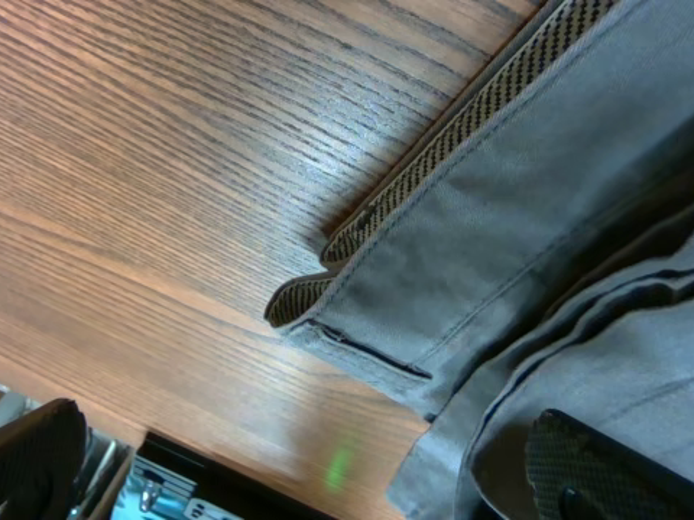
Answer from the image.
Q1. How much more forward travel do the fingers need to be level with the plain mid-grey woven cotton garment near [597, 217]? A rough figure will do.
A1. 0.05 m

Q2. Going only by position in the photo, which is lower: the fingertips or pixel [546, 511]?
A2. pixel [546, 511]

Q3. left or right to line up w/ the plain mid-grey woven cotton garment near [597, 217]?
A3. right

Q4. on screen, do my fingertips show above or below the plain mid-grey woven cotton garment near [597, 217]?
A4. below

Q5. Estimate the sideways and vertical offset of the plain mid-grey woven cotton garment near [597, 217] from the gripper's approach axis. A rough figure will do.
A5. right: 0.08 m and up: 0.03 m

